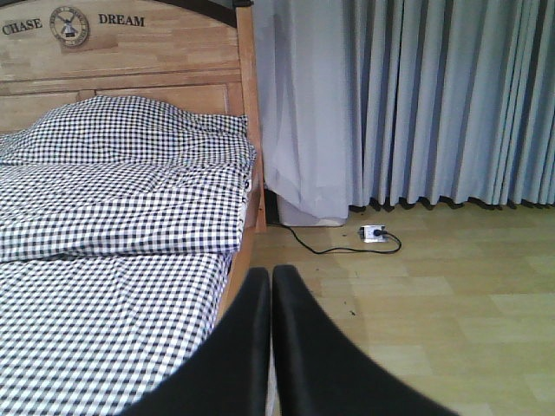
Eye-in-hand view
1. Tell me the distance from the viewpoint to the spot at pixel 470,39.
1.91 m
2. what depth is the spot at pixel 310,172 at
1.93 m
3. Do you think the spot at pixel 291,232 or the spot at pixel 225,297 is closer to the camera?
The spot at pixel 225,297
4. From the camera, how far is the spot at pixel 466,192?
2.12 m
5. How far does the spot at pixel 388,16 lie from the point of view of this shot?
1.86 m
